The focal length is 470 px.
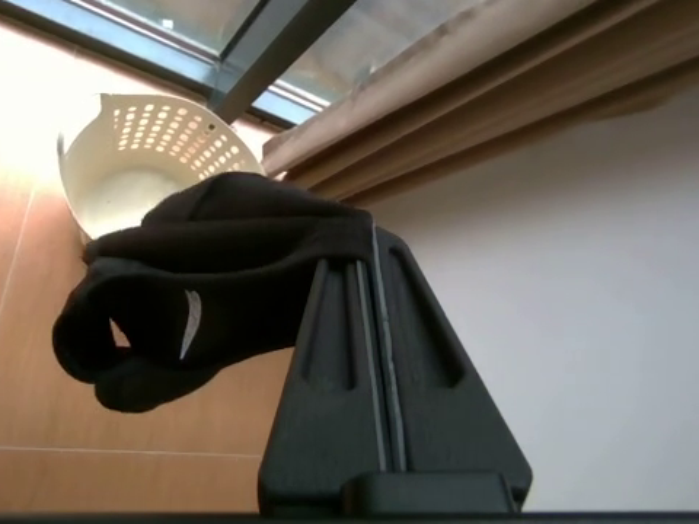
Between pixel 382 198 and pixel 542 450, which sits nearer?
pixel 542 450

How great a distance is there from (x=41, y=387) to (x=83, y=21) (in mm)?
866

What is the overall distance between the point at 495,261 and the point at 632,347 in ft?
0.985

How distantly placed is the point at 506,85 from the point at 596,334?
0.418 metres

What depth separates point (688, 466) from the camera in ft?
2.054

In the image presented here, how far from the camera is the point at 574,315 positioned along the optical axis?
2.615 feet

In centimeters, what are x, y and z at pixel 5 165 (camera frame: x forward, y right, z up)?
(100.3, -76.6, 21.6)

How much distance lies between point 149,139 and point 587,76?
89.1cm

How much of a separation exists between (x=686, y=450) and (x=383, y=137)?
26.46 inches

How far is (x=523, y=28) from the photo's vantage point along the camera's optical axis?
0.635 m

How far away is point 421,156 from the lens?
946 mm

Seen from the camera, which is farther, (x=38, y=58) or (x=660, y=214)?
(x=38, y=58)

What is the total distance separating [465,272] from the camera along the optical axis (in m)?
1.011

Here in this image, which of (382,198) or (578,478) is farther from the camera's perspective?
(382,198)

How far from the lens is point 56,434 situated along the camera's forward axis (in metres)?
0.979

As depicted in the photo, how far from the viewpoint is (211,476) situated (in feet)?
3.815

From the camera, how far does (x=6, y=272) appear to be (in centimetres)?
97.0

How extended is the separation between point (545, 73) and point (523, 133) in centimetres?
23.6

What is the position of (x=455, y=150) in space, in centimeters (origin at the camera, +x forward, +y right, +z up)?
(93.5, 20.6, 21.8)

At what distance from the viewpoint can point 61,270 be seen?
1.034m

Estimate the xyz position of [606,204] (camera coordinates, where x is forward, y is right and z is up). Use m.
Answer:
(0.787, 0.420, 0.094)
